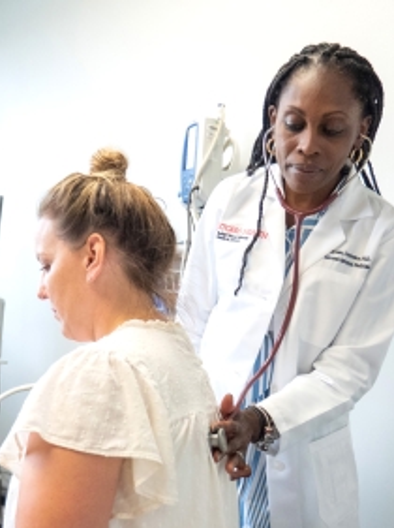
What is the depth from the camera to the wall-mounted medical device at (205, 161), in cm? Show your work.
Edge pixels: (203, 118), (196, 219)
Actual size parallel to the image plane: about 29.2 cm
Size in pixels = sqrt((203 - 196)^2 + (219 - 118)^2) = 101 px
Focal length: about 710 px
Depth = focal length * actual size / size in pixels = 710 * 29.2 / 101 = 205.3 cm
